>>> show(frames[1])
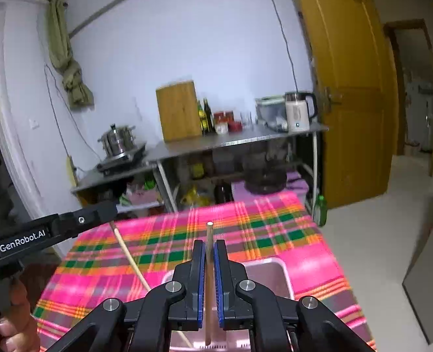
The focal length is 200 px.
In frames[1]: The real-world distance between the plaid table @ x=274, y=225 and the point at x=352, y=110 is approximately 1255 millimetres.
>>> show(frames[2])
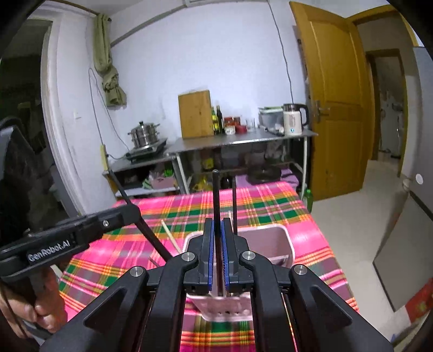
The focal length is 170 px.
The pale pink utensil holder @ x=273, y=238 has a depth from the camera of 235 millimetres.
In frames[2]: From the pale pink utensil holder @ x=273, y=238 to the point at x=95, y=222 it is 232 millimetres.
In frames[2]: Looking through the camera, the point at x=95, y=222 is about 97 millimetres away.
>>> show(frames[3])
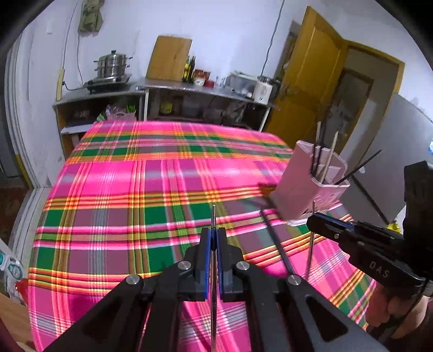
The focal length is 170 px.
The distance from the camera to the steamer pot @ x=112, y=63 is 752 millimetres.
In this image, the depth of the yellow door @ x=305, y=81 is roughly 1220 millimetres.
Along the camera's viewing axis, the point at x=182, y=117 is 1436 millimetres out.
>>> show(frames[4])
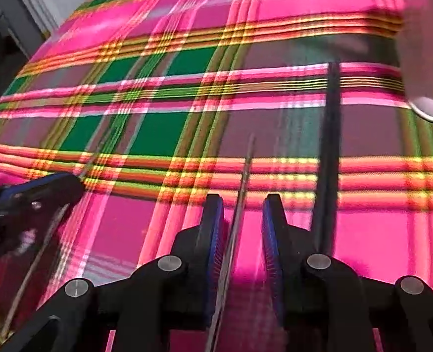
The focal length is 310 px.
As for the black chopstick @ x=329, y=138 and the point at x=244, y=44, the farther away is the point at x=244, y=44.
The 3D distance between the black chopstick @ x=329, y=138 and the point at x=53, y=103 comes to 263 millimetres.
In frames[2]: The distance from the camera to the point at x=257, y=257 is 79 millimetres.
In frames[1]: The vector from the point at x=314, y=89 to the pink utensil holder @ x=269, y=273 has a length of 1700 millimetres.
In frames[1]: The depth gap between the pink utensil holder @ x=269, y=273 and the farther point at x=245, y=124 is 1257 millimetres.
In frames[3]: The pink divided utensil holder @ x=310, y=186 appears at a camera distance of 254 millimetres.
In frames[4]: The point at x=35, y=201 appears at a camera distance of 158 millimetres.
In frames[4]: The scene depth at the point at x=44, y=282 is 169 millimetres.
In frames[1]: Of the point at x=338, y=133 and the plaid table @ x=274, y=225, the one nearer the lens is the plaid table @ x=274, y=225.
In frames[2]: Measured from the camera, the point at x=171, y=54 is 1237 millimetres away.
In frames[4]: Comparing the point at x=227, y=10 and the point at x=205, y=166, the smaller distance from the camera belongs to the point at x=205, y=166.
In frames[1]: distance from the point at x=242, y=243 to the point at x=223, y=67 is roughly 1386 millimetres
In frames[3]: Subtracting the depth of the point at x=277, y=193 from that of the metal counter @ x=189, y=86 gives 748 millimetres.
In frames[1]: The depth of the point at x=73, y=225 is 101 millimetres.
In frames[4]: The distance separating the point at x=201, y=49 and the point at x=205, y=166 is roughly 123 millimetres.
